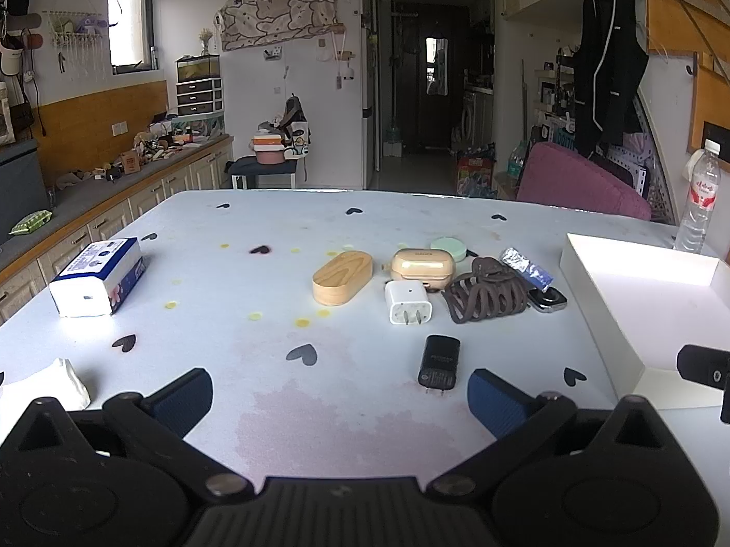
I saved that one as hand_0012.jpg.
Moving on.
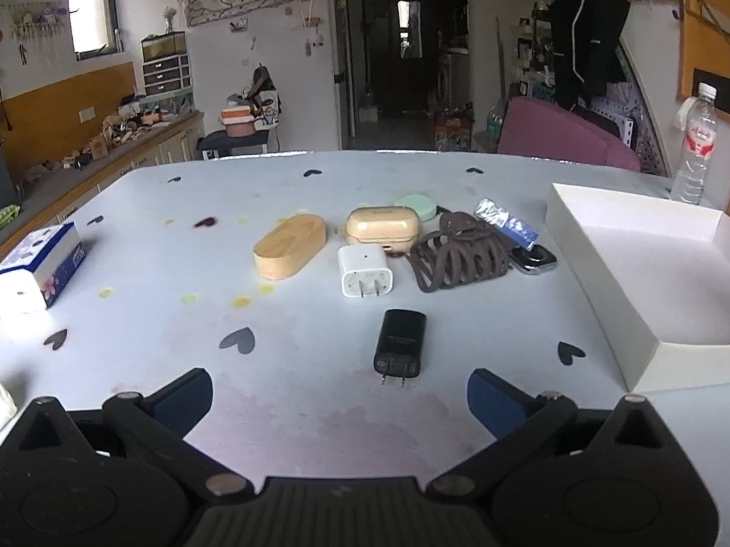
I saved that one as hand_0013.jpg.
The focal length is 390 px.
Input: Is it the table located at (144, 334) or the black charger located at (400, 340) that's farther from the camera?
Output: the table
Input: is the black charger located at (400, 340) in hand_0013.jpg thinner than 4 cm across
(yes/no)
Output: yes
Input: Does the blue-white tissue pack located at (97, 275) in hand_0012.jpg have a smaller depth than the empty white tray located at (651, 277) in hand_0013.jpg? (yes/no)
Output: no
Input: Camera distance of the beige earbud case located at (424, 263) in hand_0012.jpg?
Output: 42.0 cm
